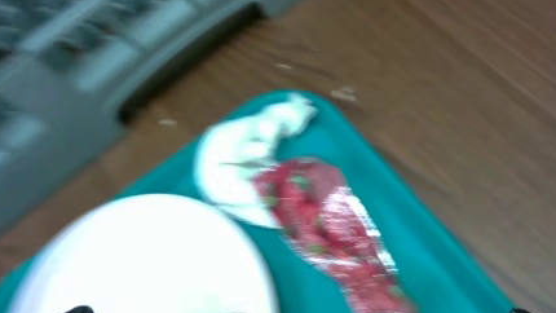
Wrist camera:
Verify: the surface at <352, 60> has smaller depth from the camera than the surface at <304, 281>.
Nope
Based on this photo, what's the distance between the surface at <61, 309> and the surface at <88, 133>, in meters? A rough figure will do.
About 0.13 meters
Along the viewing direction, how far away is the surface at <61, 309>, in meters? A rough figure will do.
About 0.30 meters
How much distance separates the camera from the surface at <47, 167>, in meters? A rough figure will do.
About 0.33 meters
In terms of depth, which comes first from the camera: the surface at <473, 194> or the surface at <88, 133>?
The surface at <473, 194>
